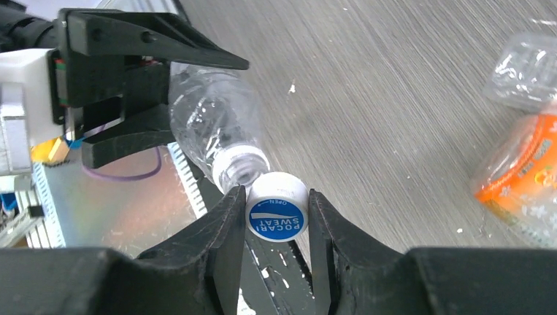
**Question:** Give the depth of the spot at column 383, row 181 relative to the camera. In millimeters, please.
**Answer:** 390mm

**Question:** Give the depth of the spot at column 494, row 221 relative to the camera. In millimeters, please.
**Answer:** 338mm

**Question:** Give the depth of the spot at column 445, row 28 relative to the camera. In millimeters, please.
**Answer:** 368mm

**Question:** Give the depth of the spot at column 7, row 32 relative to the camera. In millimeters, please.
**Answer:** 224mm

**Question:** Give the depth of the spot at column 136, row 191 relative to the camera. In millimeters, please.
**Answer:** 573mm

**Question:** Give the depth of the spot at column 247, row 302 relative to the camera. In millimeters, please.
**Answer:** 461mm

